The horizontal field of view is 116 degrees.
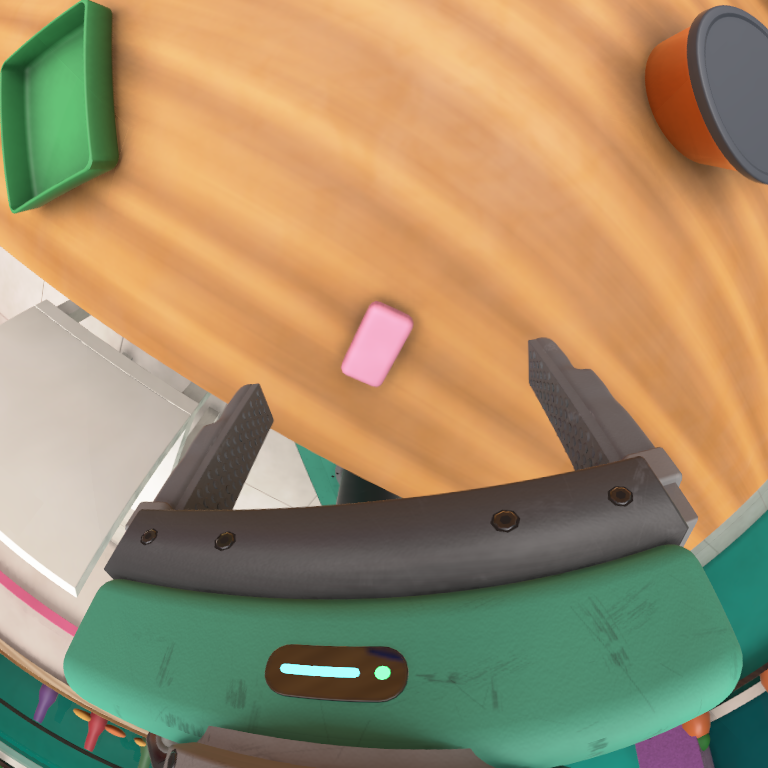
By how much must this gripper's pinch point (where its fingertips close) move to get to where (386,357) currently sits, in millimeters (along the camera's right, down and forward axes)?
(-2, -15, 69)

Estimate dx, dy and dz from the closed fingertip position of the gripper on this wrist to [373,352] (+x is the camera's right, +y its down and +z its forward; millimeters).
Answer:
(-10, -18, 68)

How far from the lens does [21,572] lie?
1206 millimetres

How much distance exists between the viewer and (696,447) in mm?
266

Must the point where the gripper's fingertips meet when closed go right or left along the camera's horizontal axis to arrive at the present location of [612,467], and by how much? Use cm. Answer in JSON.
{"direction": "right", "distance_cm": 3.8}

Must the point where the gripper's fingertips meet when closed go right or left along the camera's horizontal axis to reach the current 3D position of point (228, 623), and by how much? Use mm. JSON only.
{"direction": "left", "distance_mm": 27}

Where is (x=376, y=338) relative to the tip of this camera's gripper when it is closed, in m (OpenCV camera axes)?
(-0.008, -0.026, 0.064)

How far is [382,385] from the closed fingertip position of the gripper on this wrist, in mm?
95

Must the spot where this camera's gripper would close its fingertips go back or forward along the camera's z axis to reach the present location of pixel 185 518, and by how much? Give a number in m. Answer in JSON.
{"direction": "back", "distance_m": 0.083}

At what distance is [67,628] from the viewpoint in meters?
1.162

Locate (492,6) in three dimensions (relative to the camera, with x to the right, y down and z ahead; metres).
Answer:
(0.059, -0.207, 0.127)

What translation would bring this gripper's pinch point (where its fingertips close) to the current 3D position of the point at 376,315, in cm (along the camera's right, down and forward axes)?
(-0.8, -3.8, 5.7)

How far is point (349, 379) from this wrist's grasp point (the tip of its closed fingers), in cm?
9.7

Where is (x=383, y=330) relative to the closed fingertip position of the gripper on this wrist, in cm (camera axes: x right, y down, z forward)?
(-0.4, -3.0, 6.1)

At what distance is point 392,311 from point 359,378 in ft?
0.153

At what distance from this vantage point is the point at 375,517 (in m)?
0.063

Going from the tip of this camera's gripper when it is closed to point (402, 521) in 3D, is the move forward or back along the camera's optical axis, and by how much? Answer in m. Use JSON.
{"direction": "back", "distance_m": 0.092}

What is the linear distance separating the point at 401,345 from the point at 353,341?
0.028 metres

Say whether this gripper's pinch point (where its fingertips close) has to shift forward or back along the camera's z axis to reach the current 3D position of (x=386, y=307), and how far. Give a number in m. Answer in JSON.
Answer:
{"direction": "forward", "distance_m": 0.059}

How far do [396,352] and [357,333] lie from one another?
0.025 m
